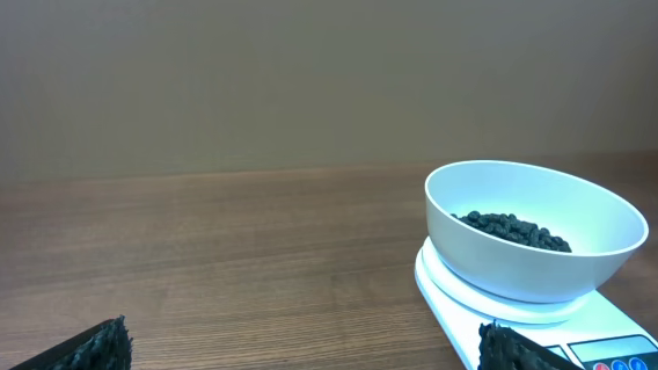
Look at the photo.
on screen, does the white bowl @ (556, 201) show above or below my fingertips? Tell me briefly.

The white bowl @ (556, 201) appears above the fingertips in the picture.

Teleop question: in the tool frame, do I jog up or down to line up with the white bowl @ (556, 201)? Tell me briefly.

The gripper should go down.

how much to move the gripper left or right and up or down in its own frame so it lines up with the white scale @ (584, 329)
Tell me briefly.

It's 8.5 inches to the right and 5.6 inches down.

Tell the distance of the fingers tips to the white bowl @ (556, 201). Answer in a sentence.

The distance separating the white bowl @ (556, 201) from the fingertips is 14.5 inches.

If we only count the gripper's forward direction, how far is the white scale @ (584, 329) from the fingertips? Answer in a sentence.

Along where the gripper points, the separation between its tips and the white scale @ (584, 329) is 6.0 inches.

